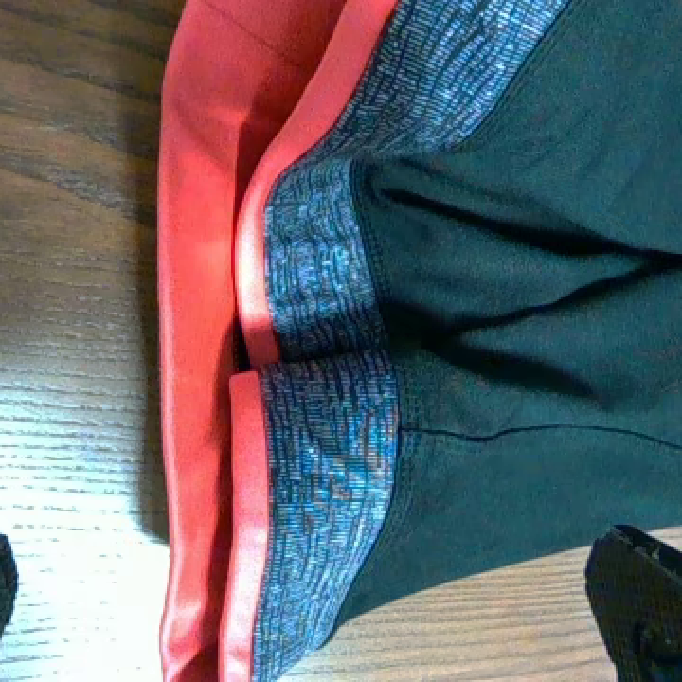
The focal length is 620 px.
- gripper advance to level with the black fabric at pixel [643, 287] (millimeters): 146
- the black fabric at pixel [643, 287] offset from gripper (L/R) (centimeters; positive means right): 12.8
